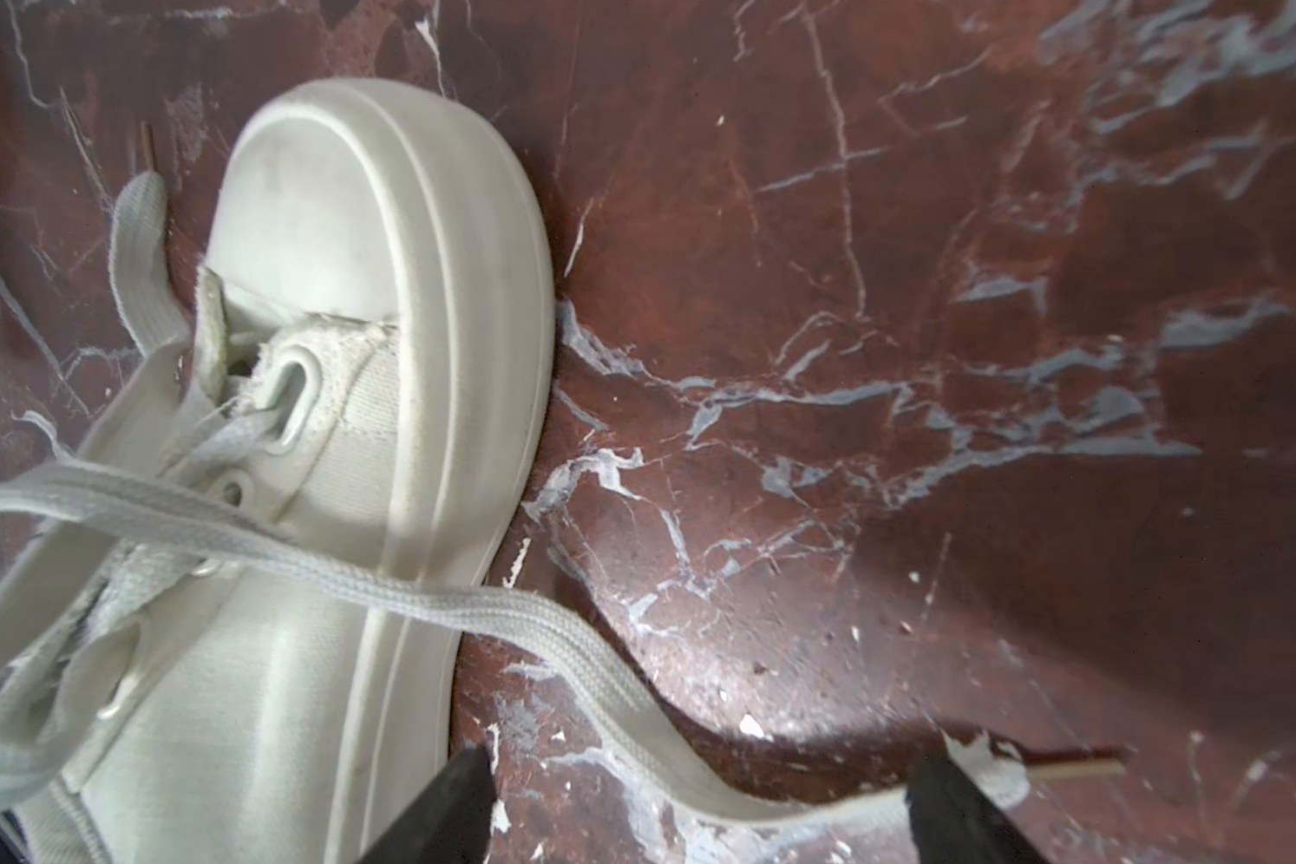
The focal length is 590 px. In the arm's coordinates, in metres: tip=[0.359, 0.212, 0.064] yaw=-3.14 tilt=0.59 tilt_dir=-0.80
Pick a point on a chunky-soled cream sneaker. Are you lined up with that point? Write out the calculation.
Chunky-soled cream sneaker: pixel (196, 682)
Where the gripper would land: (779, 649)
Offset right in the picture ≈ -0.116 m
Offset up in the picture ≈ -0.002 m
Picture right, in the arm's axes = (cos(yaw), sin(yaw)) = (cos(-3.14), sin(-3.14)) = (-1.000, -0.002)
Picture up, in the arm's axes = (-sin(yaw), cos(yaw)) = (0.002, -1.000)
Move = offset right × picture right + offset up × picture up = -0.116 × (-1.000, -0.002) + (-0.002) × (0.002, -1.000) = (0.116, 0.002) m
Goal = tip + move = (0.359, 0.212) + (0.116, 0.002) = (0.475, 0.214) m
Distance to move = √(0.116² + 0.002²) = 0.116 m
Lined up (within 0.02 m)? 0.116 ≥ 0.02, so no
